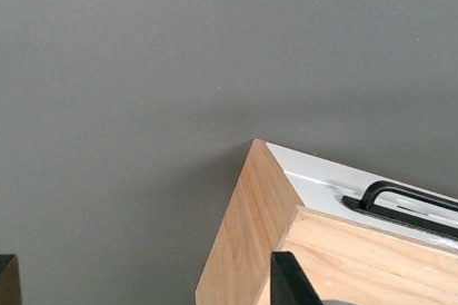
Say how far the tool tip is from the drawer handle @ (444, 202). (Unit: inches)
15.4 in
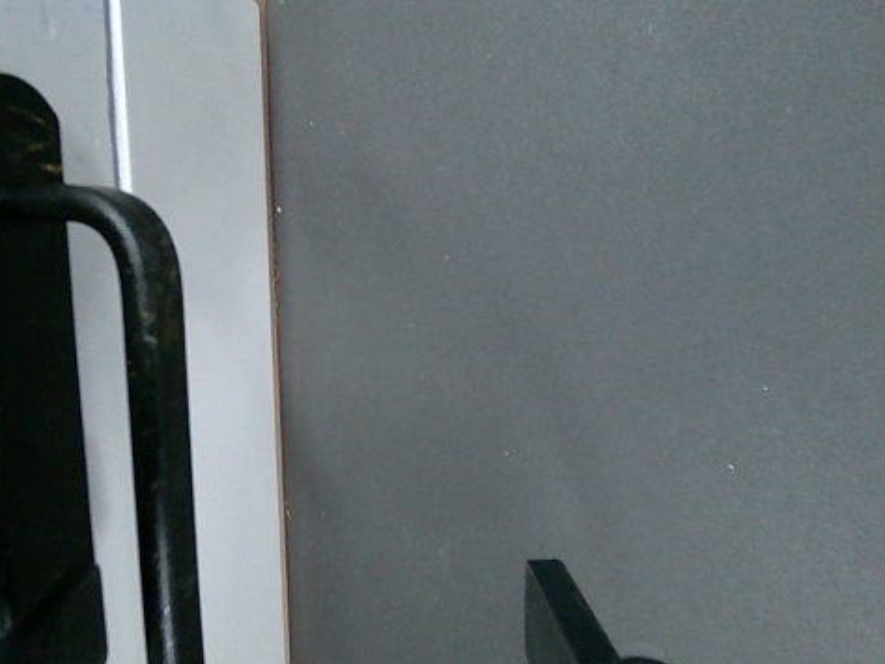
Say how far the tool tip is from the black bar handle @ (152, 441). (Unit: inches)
2.3 in
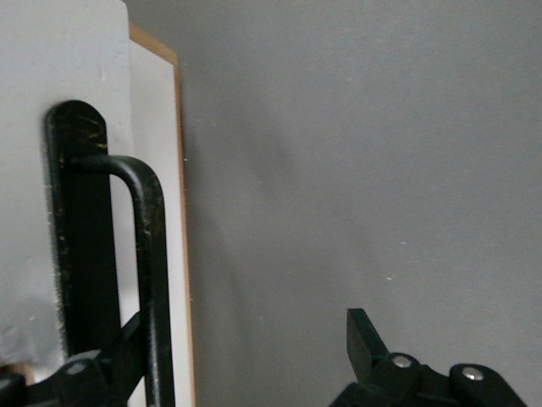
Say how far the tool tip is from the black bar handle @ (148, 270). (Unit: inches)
2.7 in
